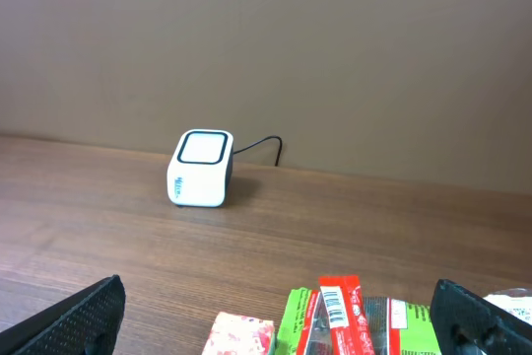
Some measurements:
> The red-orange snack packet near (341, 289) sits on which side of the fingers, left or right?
right
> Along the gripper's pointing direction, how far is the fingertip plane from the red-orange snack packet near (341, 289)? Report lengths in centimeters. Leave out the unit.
12.7
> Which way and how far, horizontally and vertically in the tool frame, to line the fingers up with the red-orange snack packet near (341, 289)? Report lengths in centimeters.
5.1 to the right, 12.1 down
